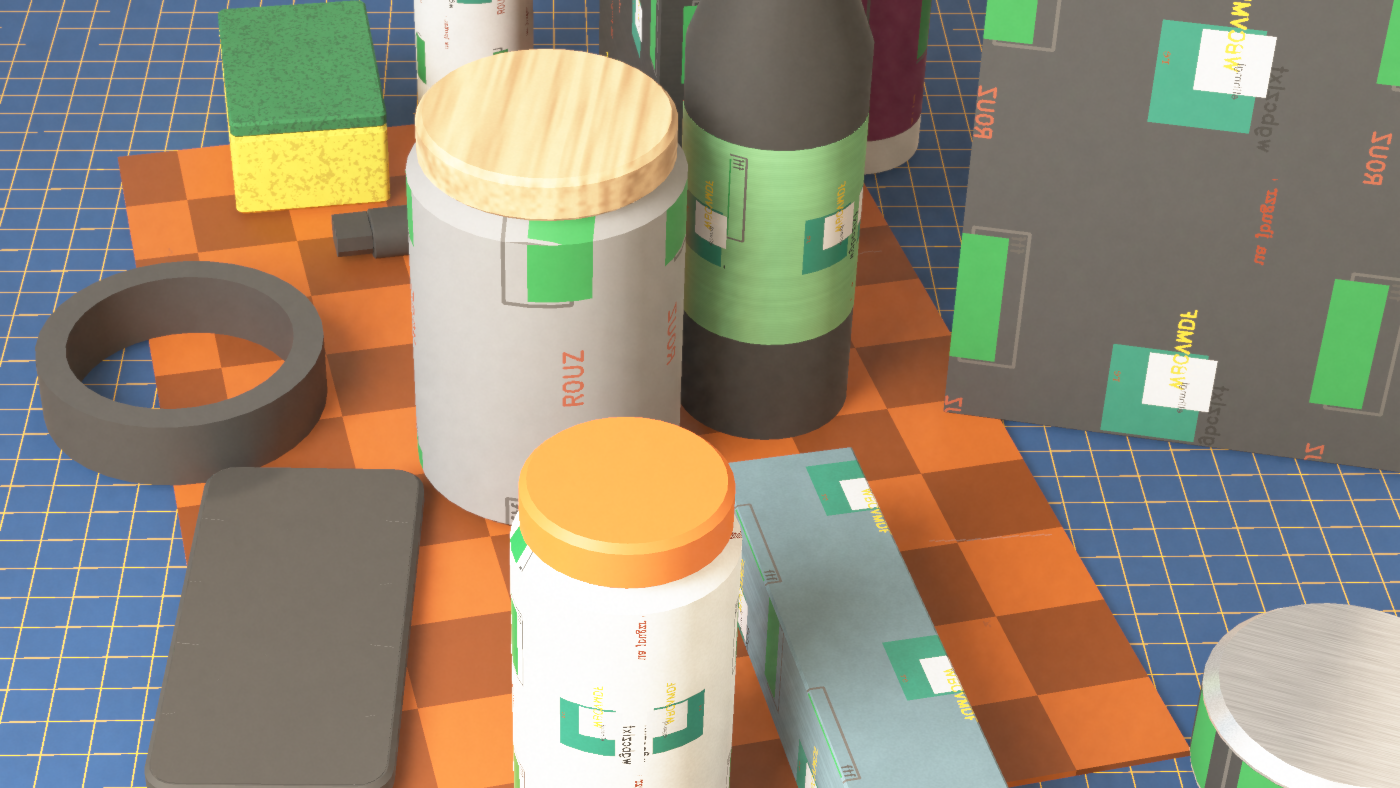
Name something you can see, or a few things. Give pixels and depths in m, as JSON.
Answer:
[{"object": "jar", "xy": [624, 609], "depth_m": 0.675}, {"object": "sponge", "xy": [304, 107], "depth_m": 0.989}]

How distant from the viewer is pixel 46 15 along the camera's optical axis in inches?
44.29

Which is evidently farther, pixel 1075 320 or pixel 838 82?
pixel 1075 320

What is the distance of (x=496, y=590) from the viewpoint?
83.7 centimetres

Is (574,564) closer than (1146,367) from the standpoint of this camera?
Yes

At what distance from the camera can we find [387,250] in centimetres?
97.6

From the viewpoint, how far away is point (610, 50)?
1.051m

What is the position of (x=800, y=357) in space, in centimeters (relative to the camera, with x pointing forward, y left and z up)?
(88.4, -3.3, 1.2)

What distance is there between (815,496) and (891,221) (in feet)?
0.750

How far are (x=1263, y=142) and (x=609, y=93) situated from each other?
0.205 meters

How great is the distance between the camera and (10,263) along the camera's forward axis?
97.7 centimetres

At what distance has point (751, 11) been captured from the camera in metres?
0.815

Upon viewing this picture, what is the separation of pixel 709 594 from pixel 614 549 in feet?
0.104

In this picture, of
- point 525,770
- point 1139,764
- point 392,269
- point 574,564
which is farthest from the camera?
point 392,269

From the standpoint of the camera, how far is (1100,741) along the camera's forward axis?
31.13 inches

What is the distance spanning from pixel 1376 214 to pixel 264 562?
14.46 inches

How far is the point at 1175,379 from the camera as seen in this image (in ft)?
2.925

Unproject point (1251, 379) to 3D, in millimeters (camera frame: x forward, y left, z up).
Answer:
(886, -184, 5)
